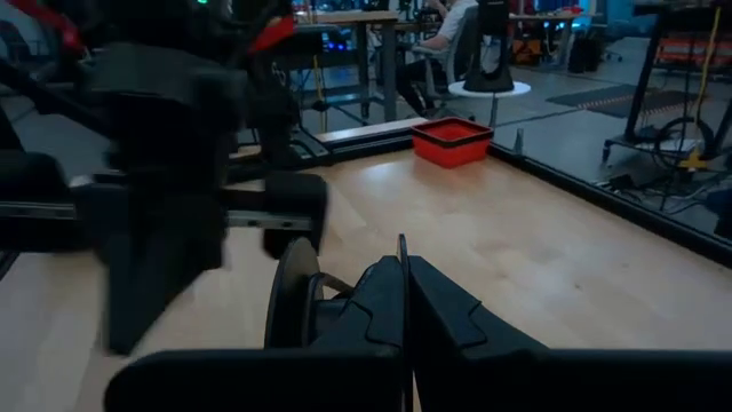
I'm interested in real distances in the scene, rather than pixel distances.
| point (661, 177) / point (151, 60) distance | 282.3 cm |
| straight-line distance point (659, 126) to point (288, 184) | 320.5 cm |
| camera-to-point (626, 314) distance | 33.4 cm |
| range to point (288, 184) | 21.6 cm |
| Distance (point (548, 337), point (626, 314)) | 8.4 cm |
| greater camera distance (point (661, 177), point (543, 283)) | Point (661, 177) |
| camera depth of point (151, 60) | 18.0 cm |
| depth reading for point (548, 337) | 31.6 cm |
